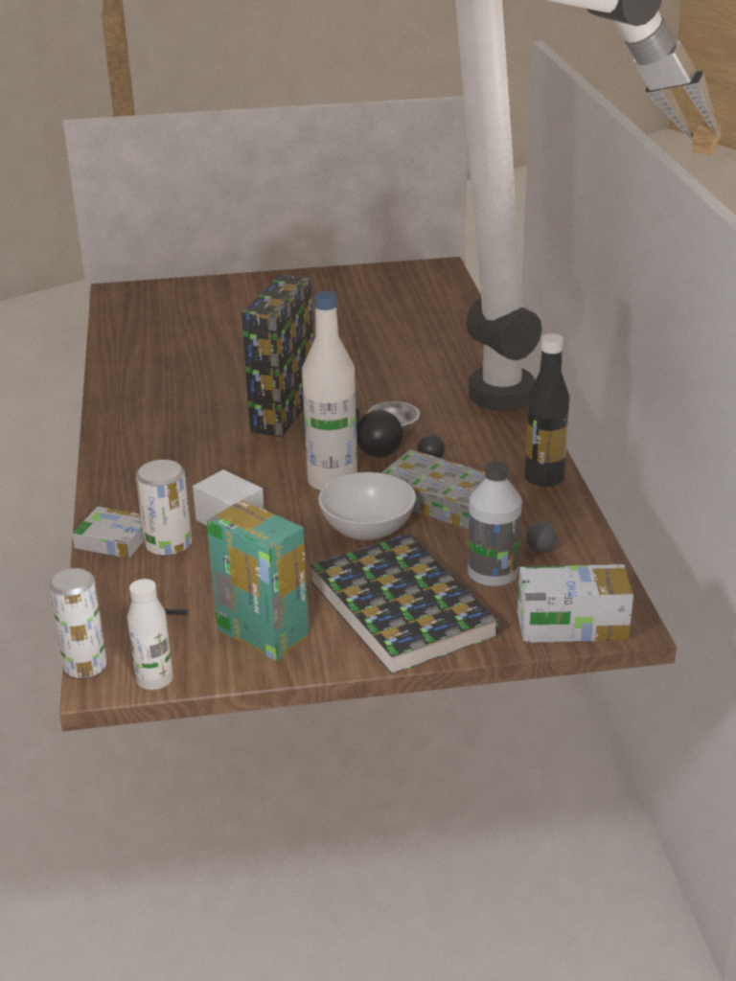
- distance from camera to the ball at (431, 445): 205 centimeters
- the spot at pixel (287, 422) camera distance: 216 centimeters
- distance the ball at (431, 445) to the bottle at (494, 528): 33 centimeters
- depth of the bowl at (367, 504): 195 centimeters
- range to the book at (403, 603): 172 centimeters
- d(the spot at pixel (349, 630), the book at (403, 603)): 8 centimeters
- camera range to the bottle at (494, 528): 175 centimeters
